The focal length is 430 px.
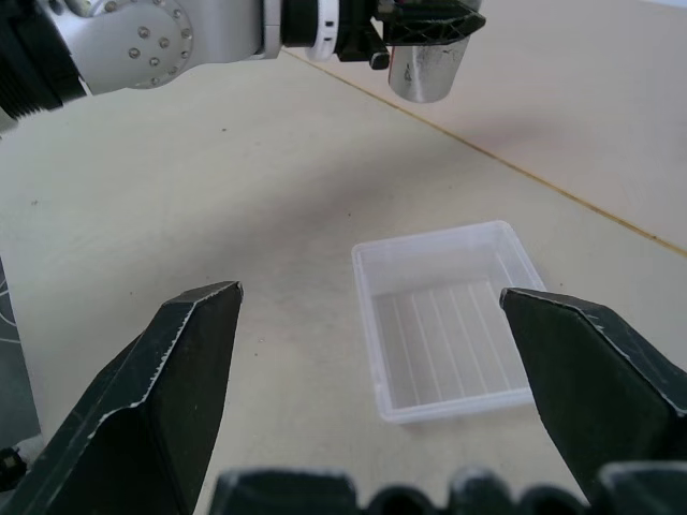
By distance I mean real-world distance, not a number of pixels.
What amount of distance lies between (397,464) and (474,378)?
66 millimetres

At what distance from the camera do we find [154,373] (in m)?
0.061

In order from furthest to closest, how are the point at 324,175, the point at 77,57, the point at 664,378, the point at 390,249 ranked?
1. the point at 324,175
2. the point at 390,249
3. the point at 77,57
4. the point at 664,378

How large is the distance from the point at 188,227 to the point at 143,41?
17.4 centimetres

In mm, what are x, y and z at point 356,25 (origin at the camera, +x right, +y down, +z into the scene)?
(11, -138, 249)

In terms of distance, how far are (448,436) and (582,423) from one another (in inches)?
6.49

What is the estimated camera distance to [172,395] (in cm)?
6.4

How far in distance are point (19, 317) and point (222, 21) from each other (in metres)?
0.265

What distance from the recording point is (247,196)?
0.375 m

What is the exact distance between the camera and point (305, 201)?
0.360 metres

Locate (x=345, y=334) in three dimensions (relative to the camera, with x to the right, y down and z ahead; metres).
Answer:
(0.004, 0.050, 0.274)

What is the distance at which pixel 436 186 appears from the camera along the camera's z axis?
35.3cm

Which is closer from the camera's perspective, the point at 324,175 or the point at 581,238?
the point at 581,238

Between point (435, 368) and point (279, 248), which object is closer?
point (435, 368)

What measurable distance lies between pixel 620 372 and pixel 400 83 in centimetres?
26.6

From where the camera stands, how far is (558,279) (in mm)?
278

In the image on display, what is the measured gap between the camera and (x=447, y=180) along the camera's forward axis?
0.356m

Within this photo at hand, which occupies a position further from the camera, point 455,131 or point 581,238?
point 455,131

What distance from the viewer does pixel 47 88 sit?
21.1cm

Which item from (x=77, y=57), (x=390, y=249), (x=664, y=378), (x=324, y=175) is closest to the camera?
(x=664, y=378)

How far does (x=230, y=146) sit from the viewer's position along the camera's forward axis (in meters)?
0.431

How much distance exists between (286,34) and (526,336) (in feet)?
0.734

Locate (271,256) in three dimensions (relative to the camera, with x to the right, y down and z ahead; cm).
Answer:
(-5.1, 0.0, 32.4)
